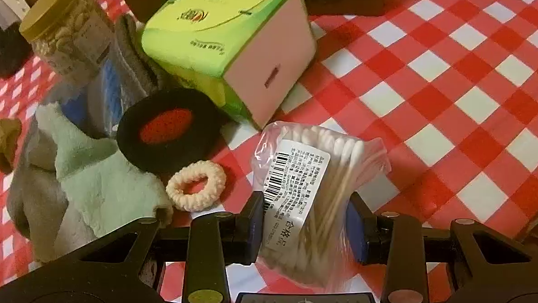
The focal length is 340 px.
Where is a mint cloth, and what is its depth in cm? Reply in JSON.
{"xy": [112, 192], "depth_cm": 24.8}
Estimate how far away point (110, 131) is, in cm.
31.1
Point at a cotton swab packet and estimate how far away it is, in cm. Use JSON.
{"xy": [306, 169], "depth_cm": 14.3}
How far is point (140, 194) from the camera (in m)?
0.242
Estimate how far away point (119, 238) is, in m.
0.084
